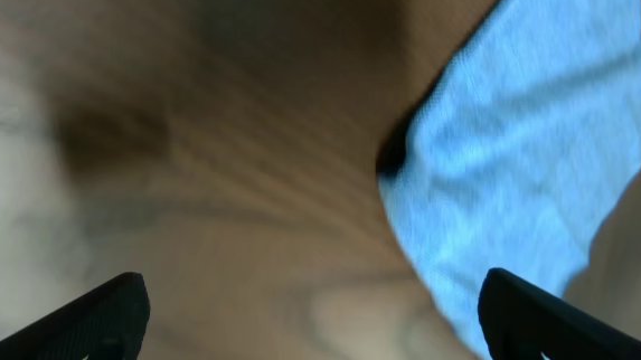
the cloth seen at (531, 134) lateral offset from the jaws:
Right 0.167 m.
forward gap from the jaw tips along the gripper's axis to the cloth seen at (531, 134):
0.178 m.
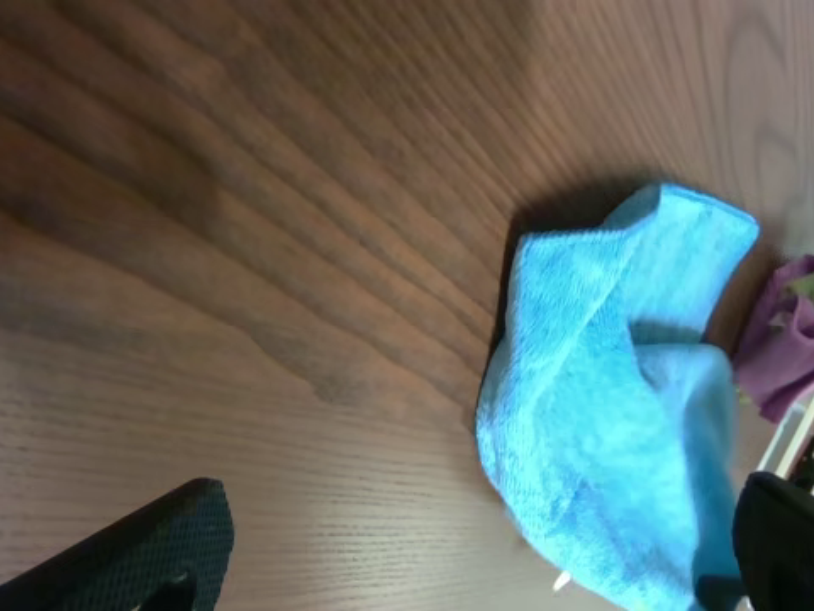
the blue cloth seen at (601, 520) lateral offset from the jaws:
Right 0.067 m.
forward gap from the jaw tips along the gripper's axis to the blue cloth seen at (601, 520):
0.135 m.
